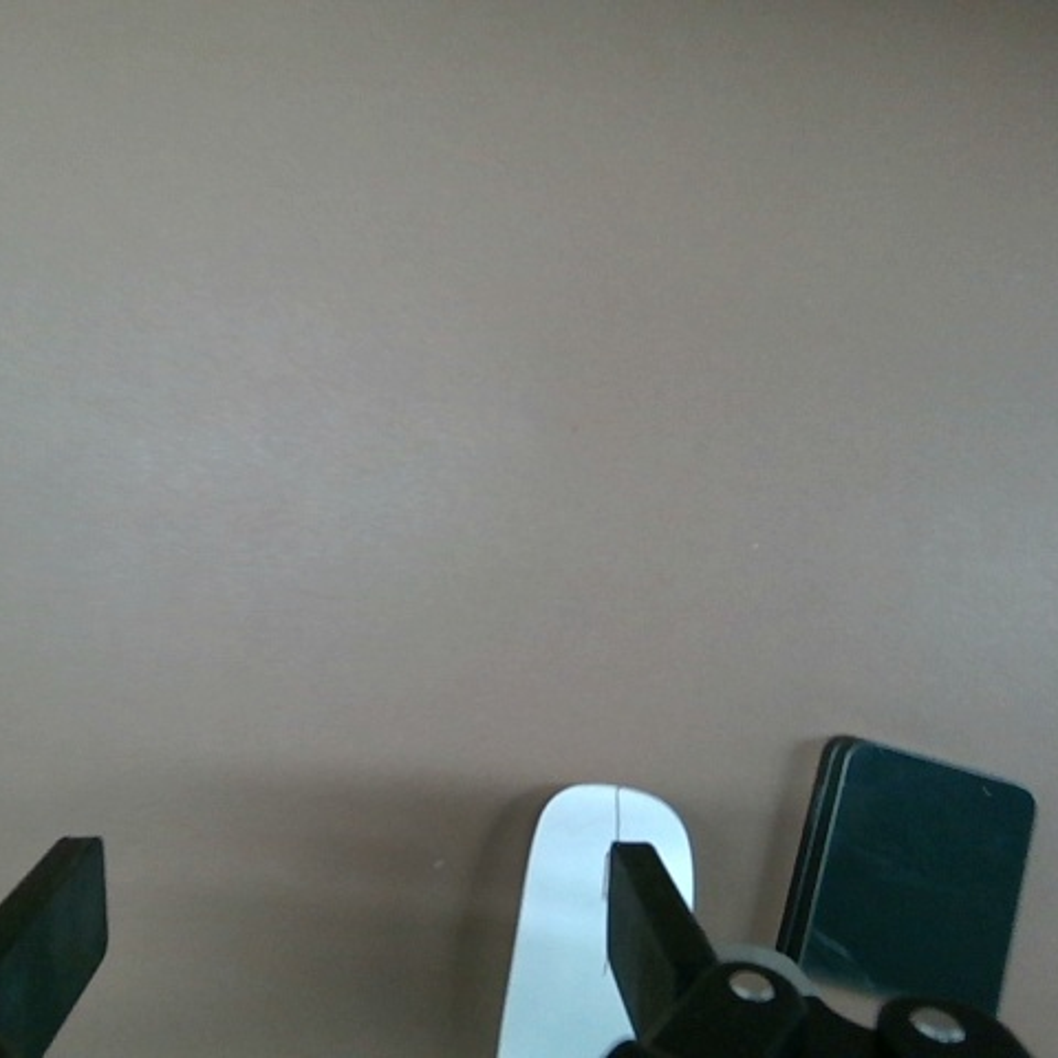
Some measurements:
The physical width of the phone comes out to 8.0 centimeters.
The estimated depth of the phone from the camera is 29.8 centimeters.
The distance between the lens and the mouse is 27.8 centimeters.
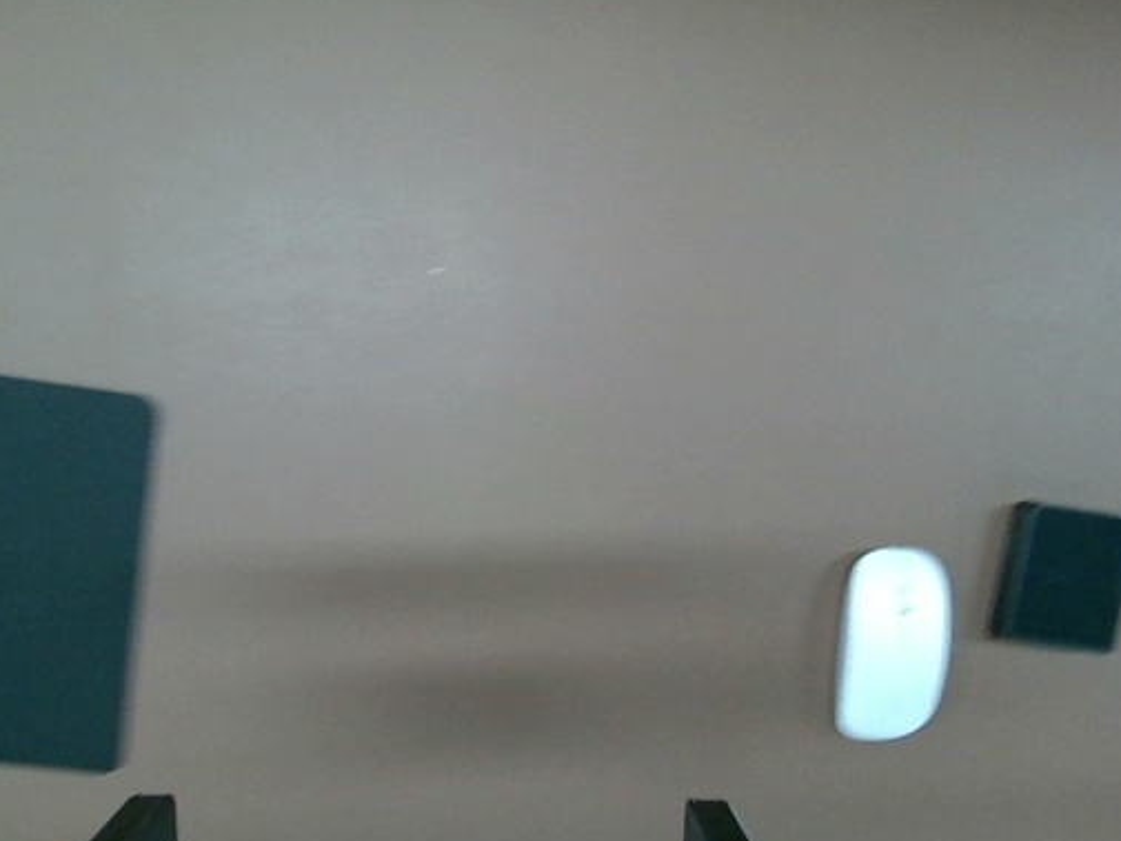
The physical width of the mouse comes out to 6.5 centimeters.
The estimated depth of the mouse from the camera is 48.7 centimeters.
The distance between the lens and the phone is 50.5 centimeters.
